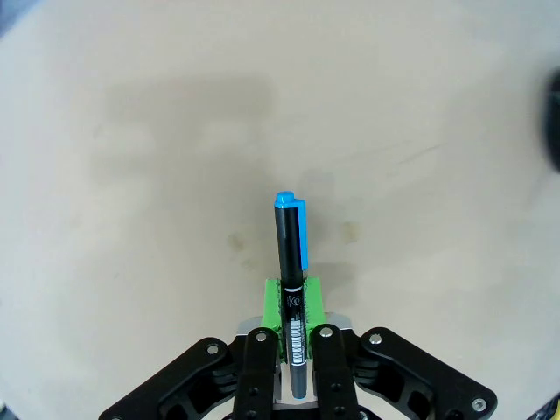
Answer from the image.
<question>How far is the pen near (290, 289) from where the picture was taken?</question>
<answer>~13.1 cm</answer>
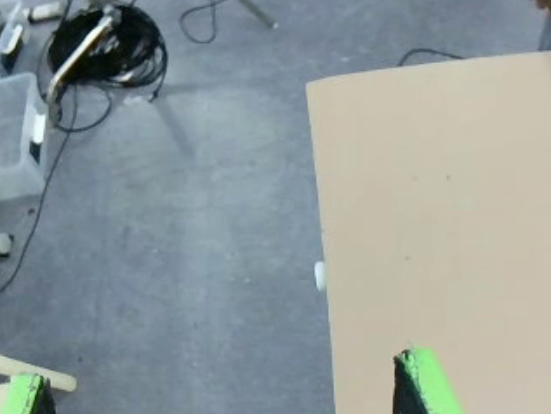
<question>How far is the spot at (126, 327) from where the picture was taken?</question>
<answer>~150.8 cm</answer>
